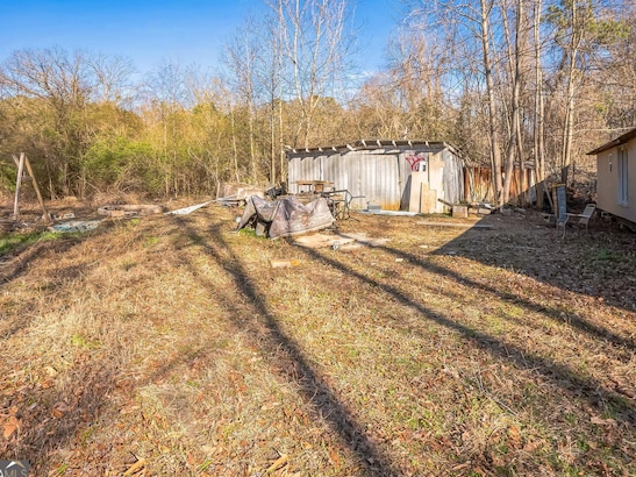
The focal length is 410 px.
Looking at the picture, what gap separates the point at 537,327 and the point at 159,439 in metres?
3.48

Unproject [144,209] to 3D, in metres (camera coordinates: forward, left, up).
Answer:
(13.05, 5.48, 0.91)

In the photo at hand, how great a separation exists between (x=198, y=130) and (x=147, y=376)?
663 inches

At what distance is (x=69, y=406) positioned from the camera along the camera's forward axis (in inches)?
110

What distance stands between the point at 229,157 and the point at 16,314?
15.2m

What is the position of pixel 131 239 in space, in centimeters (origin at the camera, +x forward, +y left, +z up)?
(825, 372, -1)

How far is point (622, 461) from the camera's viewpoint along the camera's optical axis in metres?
2.20

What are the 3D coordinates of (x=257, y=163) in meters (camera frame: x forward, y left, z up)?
(19.16, 2.82, 3.52)

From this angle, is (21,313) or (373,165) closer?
(21,313)

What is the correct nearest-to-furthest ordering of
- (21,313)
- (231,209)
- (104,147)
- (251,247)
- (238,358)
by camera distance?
(238,358) < (21,313) < (251,247) < (231,209) < (104,147)

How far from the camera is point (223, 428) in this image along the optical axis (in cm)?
260

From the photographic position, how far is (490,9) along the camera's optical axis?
13662 millimetres

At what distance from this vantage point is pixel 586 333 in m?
3.81

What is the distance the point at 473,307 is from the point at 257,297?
2578 millimetres

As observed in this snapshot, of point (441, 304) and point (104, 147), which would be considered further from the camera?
point (104, 147)

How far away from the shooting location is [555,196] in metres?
13.2

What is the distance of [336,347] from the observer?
372cm

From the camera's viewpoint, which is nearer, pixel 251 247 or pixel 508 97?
pixel 251 247

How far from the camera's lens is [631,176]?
31.0 feet

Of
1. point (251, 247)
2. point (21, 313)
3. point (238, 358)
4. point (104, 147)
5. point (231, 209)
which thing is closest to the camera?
point (238, 358)

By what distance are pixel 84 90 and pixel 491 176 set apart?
17.8 metres

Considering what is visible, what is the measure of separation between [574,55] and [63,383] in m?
17.0

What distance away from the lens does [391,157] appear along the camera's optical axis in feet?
45.7
